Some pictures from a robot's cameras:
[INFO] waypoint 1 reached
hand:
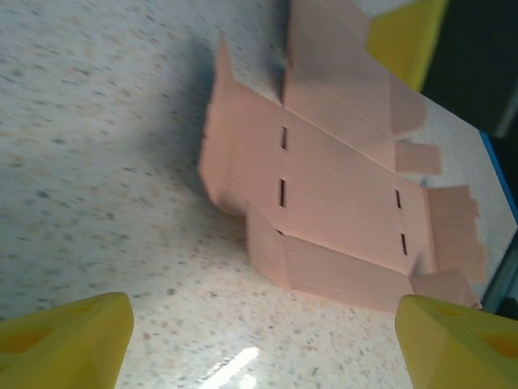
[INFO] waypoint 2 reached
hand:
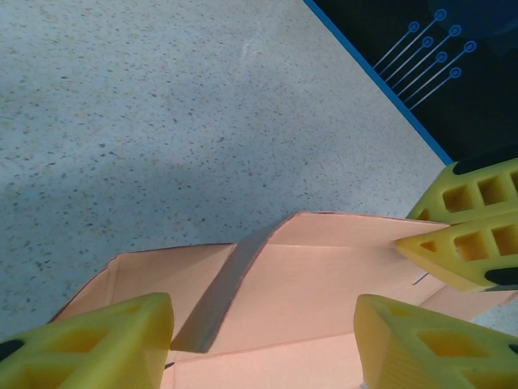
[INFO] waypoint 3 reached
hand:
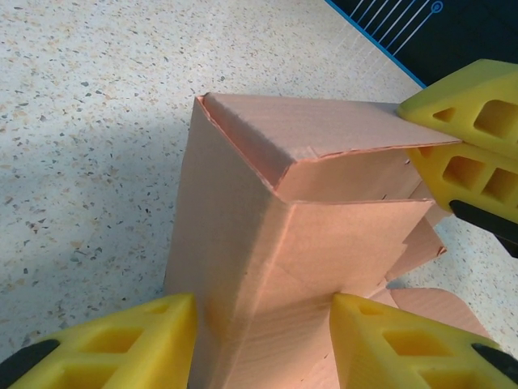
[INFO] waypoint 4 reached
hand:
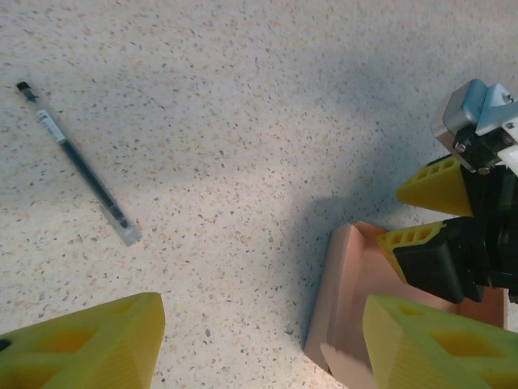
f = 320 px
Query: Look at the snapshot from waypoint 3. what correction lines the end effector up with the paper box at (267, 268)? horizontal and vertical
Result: 0.1 cm to the right, then 2.7 cm up
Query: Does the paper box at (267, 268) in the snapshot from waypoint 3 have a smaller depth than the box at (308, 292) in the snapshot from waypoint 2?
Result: yes
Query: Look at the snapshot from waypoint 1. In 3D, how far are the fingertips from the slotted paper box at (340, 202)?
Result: roughly 17.5 cm
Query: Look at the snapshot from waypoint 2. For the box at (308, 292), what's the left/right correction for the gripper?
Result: 2.4 cm to the right
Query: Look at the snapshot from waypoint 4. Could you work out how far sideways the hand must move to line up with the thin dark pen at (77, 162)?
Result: 13.6 cm to the left
